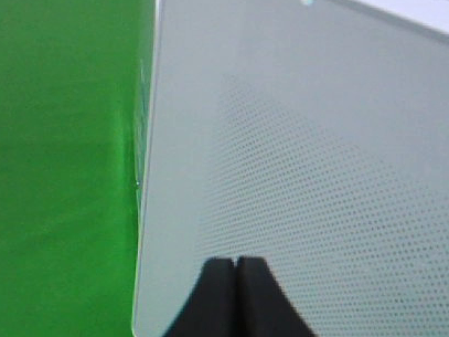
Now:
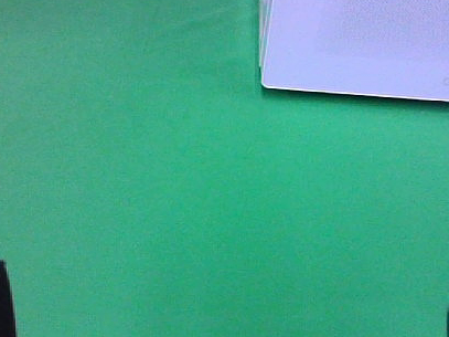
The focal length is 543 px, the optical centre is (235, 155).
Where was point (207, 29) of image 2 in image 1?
[58, 245]
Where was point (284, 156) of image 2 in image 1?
out of view
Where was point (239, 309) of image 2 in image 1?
out of view
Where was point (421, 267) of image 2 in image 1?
out of view
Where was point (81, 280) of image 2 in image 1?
out of view
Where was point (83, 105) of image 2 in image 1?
out of view
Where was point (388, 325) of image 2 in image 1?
out of view
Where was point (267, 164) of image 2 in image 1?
out of view
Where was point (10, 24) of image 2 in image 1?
out of view
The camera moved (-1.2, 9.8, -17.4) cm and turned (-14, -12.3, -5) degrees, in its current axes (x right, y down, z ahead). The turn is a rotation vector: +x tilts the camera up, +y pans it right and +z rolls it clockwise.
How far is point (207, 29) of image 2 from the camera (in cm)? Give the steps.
In image 1: (58, 245)
Lens distortion: small
Corrected for the turn = (58, 245) rotated by (14, 12.3, 5) degrees = (180, 100)
Disparity in y = 100 − 29 = 71 px
Pixels from centre = 100 − 155 = -55 px
Depth = (focal length × move down − pixels from centre × move ahead) ÷ disparity = (543 × 9.8 − (-55) × (-17.4)) ÷ 71 = (5321.4 − 957) ÷ 71 = 4364.4 ÷ 71 = 61.5 cm
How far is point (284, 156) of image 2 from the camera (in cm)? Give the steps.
In image 1: out of view, so can't triangulate
Depth ≈ 49.1 cm
